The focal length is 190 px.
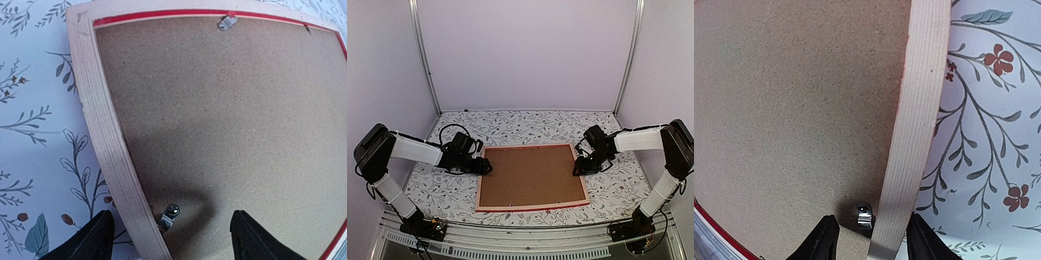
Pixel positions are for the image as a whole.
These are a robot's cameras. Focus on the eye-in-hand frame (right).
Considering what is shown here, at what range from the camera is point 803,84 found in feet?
0.318

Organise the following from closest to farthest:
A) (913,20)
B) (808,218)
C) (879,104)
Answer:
(913,20) < (879,104) < (808,218)

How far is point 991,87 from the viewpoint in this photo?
7.3 centimetres

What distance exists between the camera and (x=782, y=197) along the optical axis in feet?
0.409

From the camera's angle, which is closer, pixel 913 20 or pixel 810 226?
pixel 913 20

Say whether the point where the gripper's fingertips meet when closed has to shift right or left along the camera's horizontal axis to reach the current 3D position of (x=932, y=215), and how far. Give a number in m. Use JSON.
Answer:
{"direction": "right", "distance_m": 0.035}

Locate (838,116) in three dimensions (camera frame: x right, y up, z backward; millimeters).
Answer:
(-16, 7, -98)

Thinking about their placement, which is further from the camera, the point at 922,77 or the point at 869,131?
the point at 869,131

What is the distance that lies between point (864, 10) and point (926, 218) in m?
0.118

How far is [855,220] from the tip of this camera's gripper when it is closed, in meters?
0.019

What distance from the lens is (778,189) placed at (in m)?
0.123

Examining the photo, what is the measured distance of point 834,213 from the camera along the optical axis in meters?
0.112

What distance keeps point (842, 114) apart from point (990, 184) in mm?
89

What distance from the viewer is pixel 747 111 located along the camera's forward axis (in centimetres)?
11.3

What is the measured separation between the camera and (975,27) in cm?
6.9

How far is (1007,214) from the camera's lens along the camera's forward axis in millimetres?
79

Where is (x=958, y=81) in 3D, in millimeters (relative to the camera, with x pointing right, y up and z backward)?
(42, 22, -77)

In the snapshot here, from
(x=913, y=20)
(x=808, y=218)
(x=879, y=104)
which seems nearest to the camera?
(x=913, y=20)

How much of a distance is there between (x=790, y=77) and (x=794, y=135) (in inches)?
1.37

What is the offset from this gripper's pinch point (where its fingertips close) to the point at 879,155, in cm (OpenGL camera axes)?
(0.5, 3.8, -0.2)

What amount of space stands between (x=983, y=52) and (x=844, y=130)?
8.2cm

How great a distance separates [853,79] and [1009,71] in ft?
0.260

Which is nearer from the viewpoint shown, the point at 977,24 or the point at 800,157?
the point at 977,24

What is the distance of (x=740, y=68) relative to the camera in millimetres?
109

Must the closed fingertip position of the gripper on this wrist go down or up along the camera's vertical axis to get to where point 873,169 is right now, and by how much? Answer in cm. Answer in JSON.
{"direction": "up", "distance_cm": 3.1}

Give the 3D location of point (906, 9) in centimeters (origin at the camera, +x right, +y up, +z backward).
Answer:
(1.9, 5.9, -7.7)

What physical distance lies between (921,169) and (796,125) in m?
0.073
